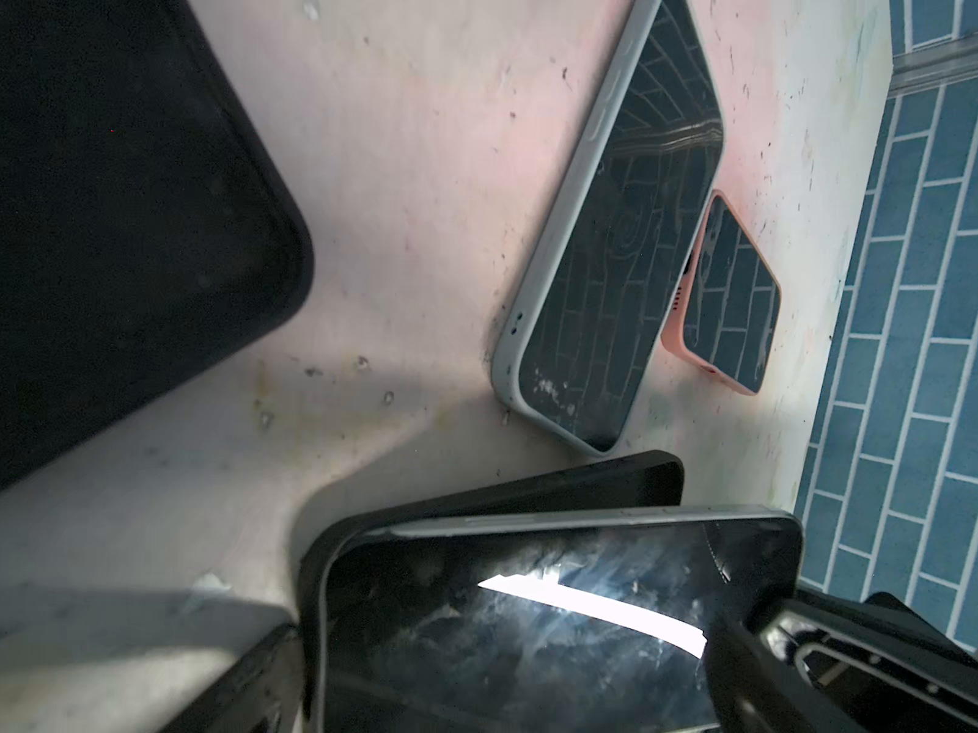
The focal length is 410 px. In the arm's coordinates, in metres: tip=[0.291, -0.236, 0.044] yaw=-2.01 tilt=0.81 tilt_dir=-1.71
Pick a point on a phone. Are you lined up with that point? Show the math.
Phone: at (502, 634)
Where the gripper would land if it went straight down: (485, 629)
Gap right in the image ≈ 0.005 m
Gap up in the image ≈ -0.003 m
Image right, in the arm's axes = (cos(yaw), sin(yaw)) = (cos(-2.01), sin(-2.01)) = (-0.425, -0.905)
Image up, in the arm's axes = (-sin(yaw), cos(yaw)) = (0.905, -0.425)
Move = gap right · image right + gap up · image up = 0.005 · (-0.425, -0.905) + (-0.003) · (0.905, -0.425) = (-0.005, -0.003) m
Target = tip + move = (0.291, -0.236) + (-0.005, -0.003) = (0.286, -0.239) m
Length of the move = √((-0.005)² + (-0.003)²) = 0.006 m
Lined up (within 0.02 m)? 0.006 < 0.02, so yes
